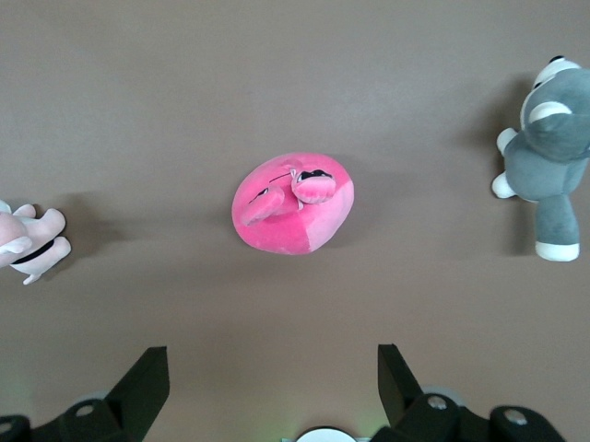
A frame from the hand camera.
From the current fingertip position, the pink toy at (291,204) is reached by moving 0.7 centimetres right, 4.7 centimetres up and 30.6 centimetres forward.
